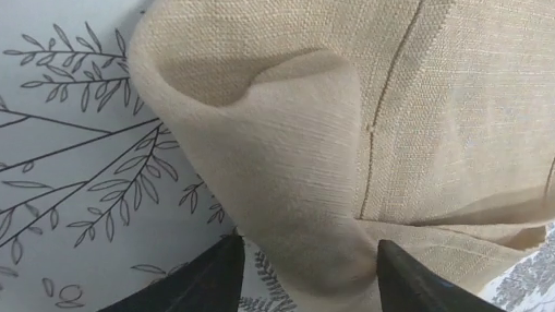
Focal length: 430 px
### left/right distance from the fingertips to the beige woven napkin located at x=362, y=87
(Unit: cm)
Right: 1.8 cm

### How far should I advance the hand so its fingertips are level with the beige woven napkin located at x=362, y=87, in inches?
About 1.5 in

